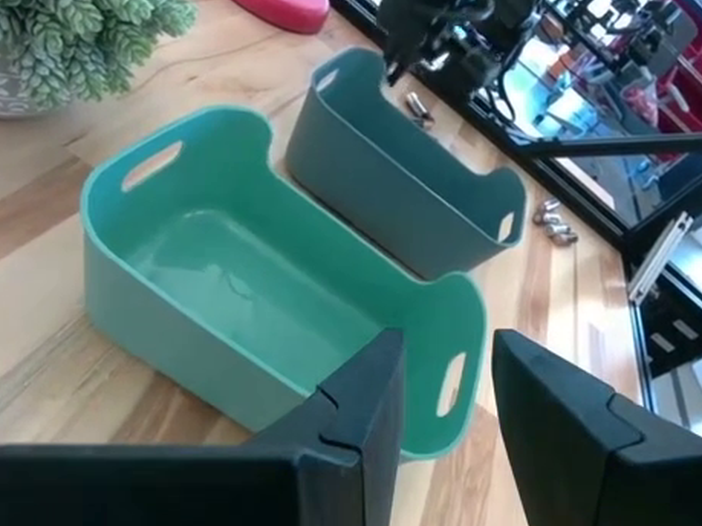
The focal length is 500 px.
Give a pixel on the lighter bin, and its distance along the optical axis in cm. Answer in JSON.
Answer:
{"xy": [110, 265], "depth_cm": 19.9}

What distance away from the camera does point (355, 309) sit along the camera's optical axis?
34.6cm

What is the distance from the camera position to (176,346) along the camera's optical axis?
221 mm

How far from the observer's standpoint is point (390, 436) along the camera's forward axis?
0.09 metres

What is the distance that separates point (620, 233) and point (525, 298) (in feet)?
1.23

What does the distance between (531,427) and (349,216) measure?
0.33m

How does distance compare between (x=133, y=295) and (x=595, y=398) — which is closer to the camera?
(x=595, y=398)

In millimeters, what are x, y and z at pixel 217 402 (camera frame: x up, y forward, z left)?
(-68, 246, 64)

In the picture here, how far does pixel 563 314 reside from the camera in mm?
543

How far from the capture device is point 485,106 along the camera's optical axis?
72.5 centimetres

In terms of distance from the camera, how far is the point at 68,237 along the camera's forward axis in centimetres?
27.7

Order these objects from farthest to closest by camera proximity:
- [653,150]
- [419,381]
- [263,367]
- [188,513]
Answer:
[653,150] > [419,381] > [263,367] > [188,513]

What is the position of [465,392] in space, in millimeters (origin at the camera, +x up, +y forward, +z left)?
(-67, 253, -60)

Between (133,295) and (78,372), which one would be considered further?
(78,372)

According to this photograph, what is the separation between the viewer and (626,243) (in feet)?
2.52

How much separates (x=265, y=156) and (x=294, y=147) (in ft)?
0.24

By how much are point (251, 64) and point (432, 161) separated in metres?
0.19

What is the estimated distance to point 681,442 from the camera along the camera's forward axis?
56mm
